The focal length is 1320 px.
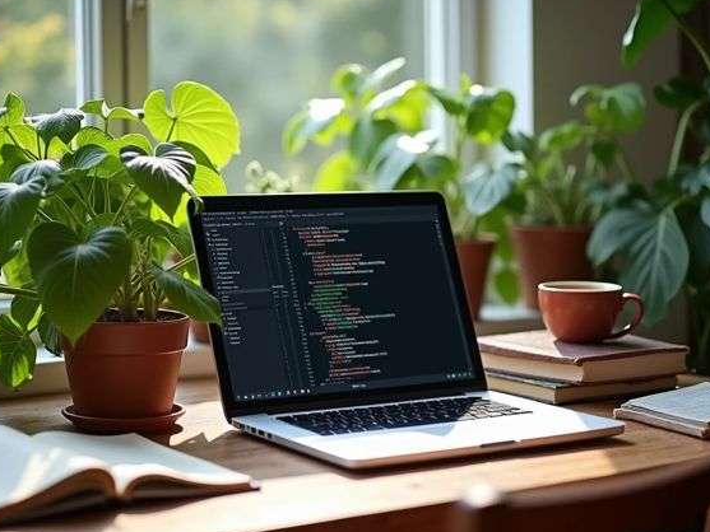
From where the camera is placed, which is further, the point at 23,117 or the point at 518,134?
the point at 518,134

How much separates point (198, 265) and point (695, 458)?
24.8 inches

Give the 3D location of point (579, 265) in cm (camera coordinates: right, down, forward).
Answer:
(40, 0, 235)

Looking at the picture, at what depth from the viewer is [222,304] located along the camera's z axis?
163 cm

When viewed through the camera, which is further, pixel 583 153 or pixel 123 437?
pixel 583 153

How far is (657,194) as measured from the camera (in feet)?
7.47

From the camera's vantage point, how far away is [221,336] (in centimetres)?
162

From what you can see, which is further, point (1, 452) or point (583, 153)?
point (583, 153)

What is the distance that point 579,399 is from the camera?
1786 millimetres

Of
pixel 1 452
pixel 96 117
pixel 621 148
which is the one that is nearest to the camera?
pixel 1 452

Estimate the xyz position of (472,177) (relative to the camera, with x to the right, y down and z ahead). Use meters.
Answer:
(0.20, -0.15, 2.27)

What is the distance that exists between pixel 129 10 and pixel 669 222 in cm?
94

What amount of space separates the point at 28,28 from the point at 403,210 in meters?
0.72

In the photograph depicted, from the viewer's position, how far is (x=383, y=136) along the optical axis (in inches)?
89.8

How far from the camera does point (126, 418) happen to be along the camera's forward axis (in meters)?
1.58

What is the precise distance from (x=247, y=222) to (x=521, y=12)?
0.95 metres

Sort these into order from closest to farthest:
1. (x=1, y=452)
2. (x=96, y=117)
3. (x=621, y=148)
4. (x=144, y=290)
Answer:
(x=1, y=452) < (x=144, y=290) < (x=96, y=117) < (x=621, y=148)

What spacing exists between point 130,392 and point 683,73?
1499 mm

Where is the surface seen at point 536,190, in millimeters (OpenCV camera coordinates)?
(325, -136, 2373)

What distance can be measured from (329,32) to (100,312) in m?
1.15

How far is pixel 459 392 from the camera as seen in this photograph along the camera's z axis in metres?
1.76

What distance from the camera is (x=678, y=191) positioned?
7.35 feet

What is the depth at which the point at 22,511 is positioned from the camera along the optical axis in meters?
1.21
